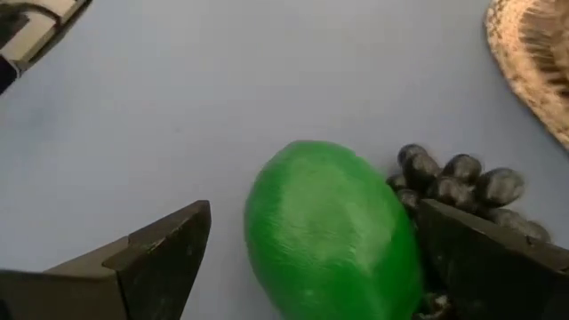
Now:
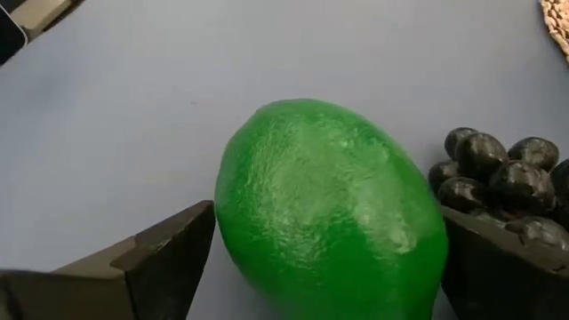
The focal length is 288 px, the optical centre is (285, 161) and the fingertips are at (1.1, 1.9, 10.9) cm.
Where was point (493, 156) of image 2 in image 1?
[430, 172]
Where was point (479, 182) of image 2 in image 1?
[419, 194]
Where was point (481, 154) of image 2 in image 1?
[420, 170]
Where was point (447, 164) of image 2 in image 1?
[398, 177]
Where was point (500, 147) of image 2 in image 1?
[435, 165]
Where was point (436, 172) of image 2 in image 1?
[391, 182]
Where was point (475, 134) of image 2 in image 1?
[417, 154]
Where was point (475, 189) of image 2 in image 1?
[416, 199]
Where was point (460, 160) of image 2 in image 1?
[406, 174]
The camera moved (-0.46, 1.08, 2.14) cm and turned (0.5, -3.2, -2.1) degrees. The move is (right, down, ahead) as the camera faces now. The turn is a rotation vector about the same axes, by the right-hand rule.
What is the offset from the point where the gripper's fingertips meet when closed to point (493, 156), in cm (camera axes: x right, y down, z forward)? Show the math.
Same point in image 1: (430, 172)
Lens distortion: small
Without the rotation = (430, 172) rotated by (-0.5, 3.2, 2.1) degrees = (450, 181)
Shift in x = 450 - 493 = -43 px
Pixels from centre = 450 - 285 = 165 px
Depth = (focal length * move right - pixels from centre * move ahead) / shift = (288 * (-0.46) - 165 * 2.14) / (-43) = (-132.48 - 353.1) / (-43) = -485.58 / (-43) = 11.3 cm
Right of the camera = (x - centre x) * depth / focal length = (493 - 285) * 11.3 / 288 = 8.2 cm
Down from the camera = (y - centre y) * depth / focal length = (156 - 161) * 11.3 / 288 = -0.2 cm
Offset = (right, down, depth) - fingertips = (8.2, -0.2, 11.3) - (1.1, 1.9, 10.9) = (7.1, -2.1, 0.4) cm
Would the fingertips close on that exact spot? no
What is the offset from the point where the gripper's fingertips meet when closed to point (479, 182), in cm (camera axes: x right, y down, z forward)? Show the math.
Same point in image 1: (419, 194)
Lens distortion: small
Without the rotation = (419, 194) rotated by (-0.5, 3.2, 2.1) degrees = (438, 203)
Shift in x = 438 - 479 = -41 px
Pixels from centre = 438 - 285 = 153 px
Depth = (focal length * move right - pixels from centre * move ahead) / shift = (288 * (-0.46) - 153 * 2.14) / (-41) = (-132.48 - 327.42) / (-41) = -459.9 / (-41) = 11.2 cm
Right of the camera = (x - centre x) * depth / focal length = (479 - 285) * 11.2 / 288 = 7.5 cm
Down from the camera = (y - centre y) * depth / focal length = (182 - 161) * 11.2 / 288 = 0.8 cm
Offset = (right, down, depth) - fingertips = (7.5, 0.8, 11.2) - (1.1, 1.9, 10.9) = (6.4, -1.1, 0.3) cm
Would the fingertips close on that exact spot? no
